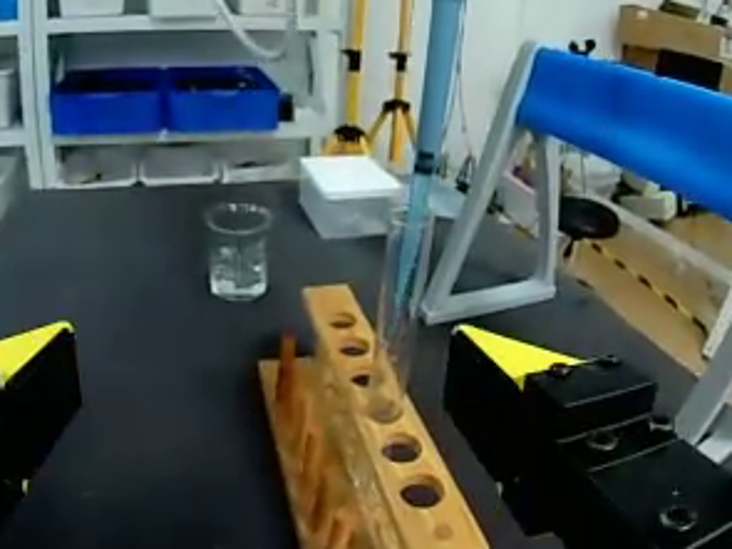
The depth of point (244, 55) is 221.5 centimetres.
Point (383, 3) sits 225.9 centimetres from the camera.
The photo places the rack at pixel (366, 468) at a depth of 26.6 centimetres.
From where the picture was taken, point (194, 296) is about 51.4 centimetres away.
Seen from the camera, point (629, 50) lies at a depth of 291.9 centimetres.
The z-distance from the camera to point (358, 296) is 54.9 centimetres.
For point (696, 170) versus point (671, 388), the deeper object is point (671, 388).
